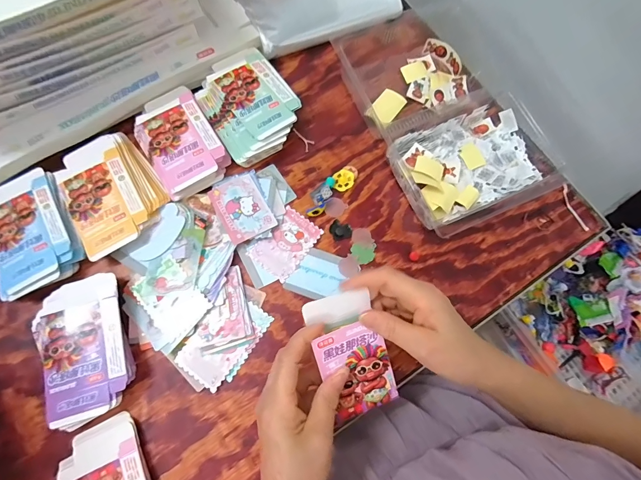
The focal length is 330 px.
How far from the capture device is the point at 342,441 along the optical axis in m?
0.385

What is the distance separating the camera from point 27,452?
1.171ft

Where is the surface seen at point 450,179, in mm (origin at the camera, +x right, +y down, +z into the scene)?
(173, -80, 437)

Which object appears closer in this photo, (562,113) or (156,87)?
(156,87)

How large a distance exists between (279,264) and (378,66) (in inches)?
13.98

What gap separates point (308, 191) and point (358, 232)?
0.090 meters

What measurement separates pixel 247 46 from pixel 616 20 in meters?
0.594

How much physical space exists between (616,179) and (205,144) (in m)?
0.921

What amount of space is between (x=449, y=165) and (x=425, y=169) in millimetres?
43

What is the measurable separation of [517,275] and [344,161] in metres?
0.281

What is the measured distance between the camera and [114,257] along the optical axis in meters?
0.418

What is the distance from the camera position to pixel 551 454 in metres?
0.225

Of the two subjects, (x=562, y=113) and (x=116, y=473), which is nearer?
(x=116, y=473)

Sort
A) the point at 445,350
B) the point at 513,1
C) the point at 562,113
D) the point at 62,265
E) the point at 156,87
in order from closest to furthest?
the point at 445,350 → the point at 62,265 → the point at 156,87 → the point at 513,1 → the point at 562,113

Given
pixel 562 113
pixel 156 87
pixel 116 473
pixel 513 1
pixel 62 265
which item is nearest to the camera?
pixel 116 473

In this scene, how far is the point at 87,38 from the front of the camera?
381 mm

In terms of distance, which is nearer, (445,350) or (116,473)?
(445,350)

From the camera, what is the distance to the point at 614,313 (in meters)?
0.686

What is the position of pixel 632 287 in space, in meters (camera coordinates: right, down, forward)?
(0.650, 0.099, 0.684)

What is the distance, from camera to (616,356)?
0.696 meters

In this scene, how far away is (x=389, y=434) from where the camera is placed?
0.366m

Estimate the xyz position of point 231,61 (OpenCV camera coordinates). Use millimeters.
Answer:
(-130, -262, 481)

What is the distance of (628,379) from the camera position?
0.697 meters
